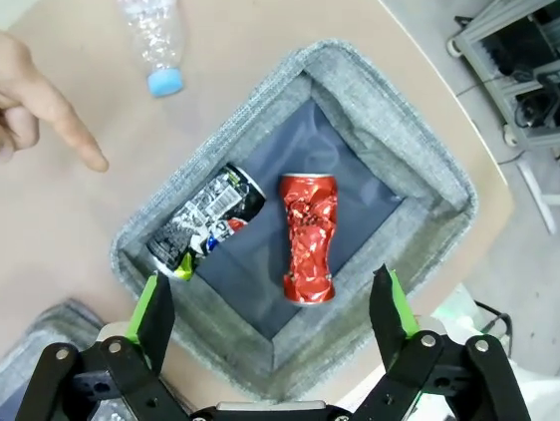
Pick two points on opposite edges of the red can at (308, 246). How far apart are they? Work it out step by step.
Actual size ~ 12.1 cm
Edges: (308, 174), (308, 304)
Size in pixels = 304 - 174 = 130 px
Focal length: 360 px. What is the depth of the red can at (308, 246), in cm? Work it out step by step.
Distance from the camera = focal length * actual size / size in pixels = 360 * 12.1 / 130 = 33.5 cm
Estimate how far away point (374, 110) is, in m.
0.31
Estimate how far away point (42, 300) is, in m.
0.34
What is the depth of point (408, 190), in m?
0.36
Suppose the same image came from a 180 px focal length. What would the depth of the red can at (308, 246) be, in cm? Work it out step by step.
Distance from the camera = focal length * actual size / size in pixels = 180 * 12.1 / 130 = 16.8 cm
